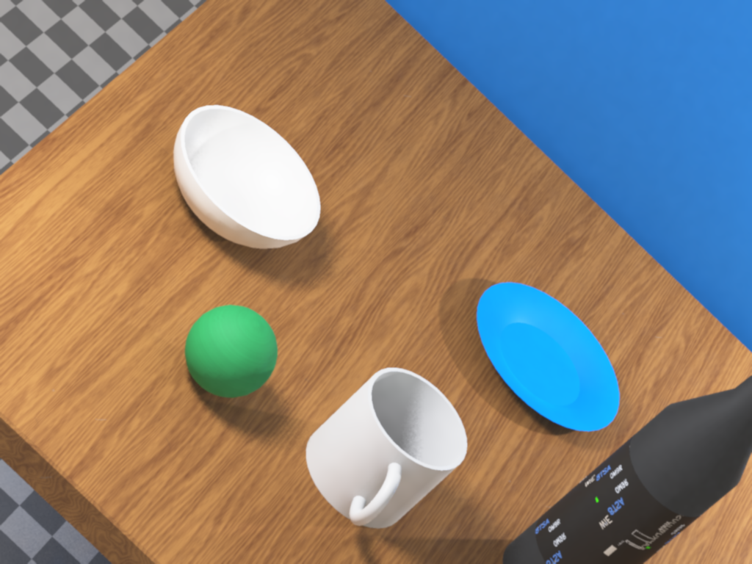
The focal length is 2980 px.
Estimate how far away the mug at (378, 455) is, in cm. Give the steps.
True size ≈ 11.8 cm
Opposite edges: (330, 503), (442, 394)
Size in pixels = √((442 − 330)² + (503 − 394)²) = 156 px
Distance from the camera = focal length × true size ÷ size in pixels = 2980 × 11.8 ÷ 156 = 225.4 cm
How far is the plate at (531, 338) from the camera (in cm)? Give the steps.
True size ≈ 14.7 cm
Opposite edges: (487, 289), (608, 423)
Size in pixels = √((608 − 487)² + (423 − 289)²) = 181 px
Distance from the camera = focal length × true size ÷ size in pixels = 2980 × 14.7 ÷ 181 = 242.0 cm
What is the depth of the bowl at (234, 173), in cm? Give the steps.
True size ≈ 12.7 cm
Opposite edges: (181, 124), (304, 236)
Size in pixels = √((304 − 181)² + (236 − 124)²) = 166 px
Distance from the camera = focal length × true size ÷ size in pixels = 2980 × 12.7 ÷ 166 = 228.0 cm
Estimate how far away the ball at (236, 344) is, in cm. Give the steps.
True size ≈ 6.5 cm
Opposite edges: (198, 383), (263, 318)
Size in pixels = √((263 − 198)² + (383 − 318)²) = 92 px
Distance from the camera = focal length × true size ÷ size in pixels = 2980 × 6.5 ÷ 92 = 210.5 cm
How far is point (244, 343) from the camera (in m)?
2.113
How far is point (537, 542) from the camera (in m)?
2.216
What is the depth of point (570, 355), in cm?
246.5
